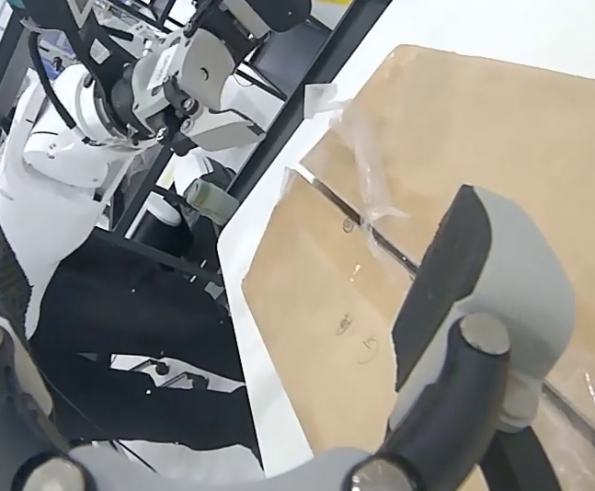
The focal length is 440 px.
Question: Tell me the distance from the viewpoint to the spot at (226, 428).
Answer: 111.2 centimetres

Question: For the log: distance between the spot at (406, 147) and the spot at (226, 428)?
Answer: 98.8 centimetres

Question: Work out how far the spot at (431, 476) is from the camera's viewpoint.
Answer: 7.5 centimetres

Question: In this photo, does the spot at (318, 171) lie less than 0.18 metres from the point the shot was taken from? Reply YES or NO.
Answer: NO

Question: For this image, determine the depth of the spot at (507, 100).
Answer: 24.8 centimetres

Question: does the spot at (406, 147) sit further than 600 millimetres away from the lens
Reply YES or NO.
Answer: NO

